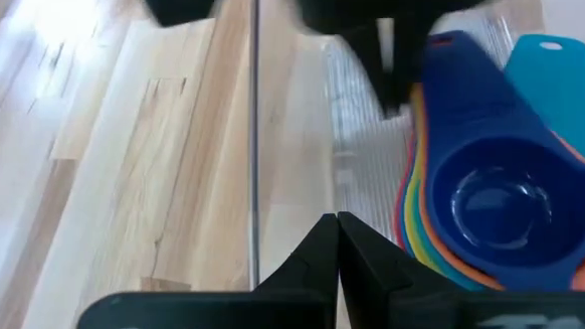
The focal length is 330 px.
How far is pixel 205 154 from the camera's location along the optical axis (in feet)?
0.821

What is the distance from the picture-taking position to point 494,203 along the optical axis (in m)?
0.123

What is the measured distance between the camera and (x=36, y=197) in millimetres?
283

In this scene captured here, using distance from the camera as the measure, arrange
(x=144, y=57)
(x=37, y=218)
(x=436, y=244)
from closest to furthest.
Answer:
(x=436, y=244) → (x=37, y=218) → (x=144, y=57)

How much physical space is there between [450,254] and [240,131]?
17.5cm

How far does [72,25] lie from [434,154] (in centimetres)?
39.8

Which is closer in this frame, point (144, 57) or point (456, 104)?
point (456, 104)

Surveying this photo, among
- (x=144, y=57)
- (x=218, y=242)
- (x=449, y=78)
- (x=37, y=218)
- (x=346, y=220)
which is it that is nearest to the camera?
(x=346, y=220)

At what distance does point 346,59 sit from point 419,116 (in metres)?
0.124

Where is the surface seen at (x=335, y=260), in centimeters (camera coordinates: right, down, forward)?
(0.9, 2.1, 7.1)

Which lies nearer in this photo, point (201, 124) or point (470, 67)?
point (470, 67)

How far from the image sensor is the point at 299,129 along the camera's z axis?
23.6 cm

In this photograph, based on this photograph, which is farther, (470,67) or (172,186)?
(172,186)

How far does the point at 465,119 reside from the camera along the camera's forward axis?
0.126 metres

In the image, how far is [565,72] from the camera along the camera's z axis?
0.138m

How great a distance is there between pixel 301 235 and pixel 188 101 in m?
0.150

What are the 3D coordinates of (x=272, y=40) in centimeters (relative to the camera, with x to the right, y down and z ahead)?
(-1.6, -10.2, 27.2)

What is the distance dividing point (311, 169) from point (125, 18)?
26.3cm

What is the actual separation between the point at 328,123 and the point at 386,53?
93 millimetres

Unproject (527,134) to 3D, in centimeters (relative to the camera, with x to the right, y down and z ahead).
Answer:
(8.7, -1.1, 11.6)

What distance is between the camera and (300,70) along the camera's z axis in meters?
0.254

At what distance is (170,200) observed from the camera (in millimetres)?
245

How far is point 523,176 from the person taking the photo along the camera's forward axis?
12.2 cm
